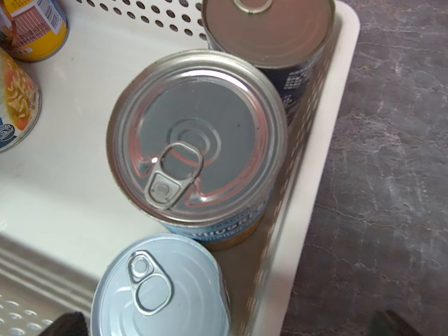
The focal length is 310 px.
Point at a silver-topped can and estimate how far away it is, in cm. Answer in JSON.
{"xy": [198, 135], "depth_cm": 14.9}
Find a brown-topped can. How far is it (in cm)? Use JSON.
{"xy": [268, 7], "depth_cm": 17.2}
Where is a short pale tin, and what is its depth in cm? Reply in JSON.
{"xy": [159, 315], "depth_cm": 16.3}
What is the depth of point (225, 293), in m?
0.17
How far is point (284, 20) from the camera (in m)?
0.17
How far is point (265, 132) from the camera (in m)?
0.14
